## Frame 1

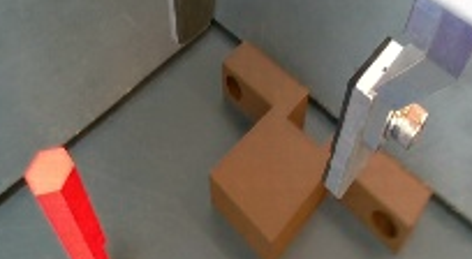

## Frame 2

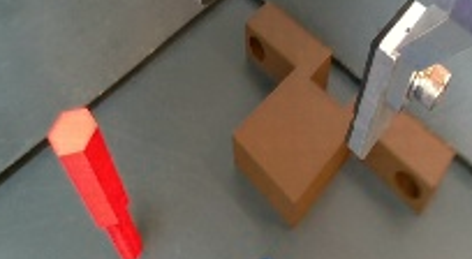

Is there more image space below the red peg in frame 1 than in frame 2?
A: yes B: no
B: no
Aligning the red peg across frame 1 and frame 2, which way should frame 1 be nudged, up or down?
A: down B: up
B: up
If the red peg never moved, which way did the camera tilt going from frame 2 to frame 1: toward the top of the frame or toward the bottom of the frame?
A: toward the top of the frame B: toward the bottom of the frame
A: toward the top of the frame
